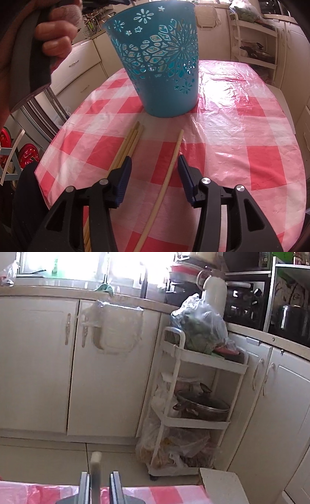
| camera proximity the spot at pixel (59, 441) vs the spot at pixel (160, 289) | the spot at pixel (59, 441) |
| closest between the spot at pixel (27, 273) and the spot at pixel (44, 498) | the spot at pixel (44, 498) |
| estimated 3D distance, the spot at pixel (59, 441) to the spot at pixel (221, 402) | 0.860 m |
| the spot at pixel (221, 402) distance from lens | 1.077 m |
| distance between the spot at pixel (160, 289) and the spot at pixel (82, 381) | 0.945 m |
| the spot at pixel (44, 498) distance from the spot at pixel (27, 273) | 1.505 m |
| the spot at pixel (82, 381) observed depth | 1.031 m |
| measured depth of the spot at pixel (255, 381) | 0.959 m |
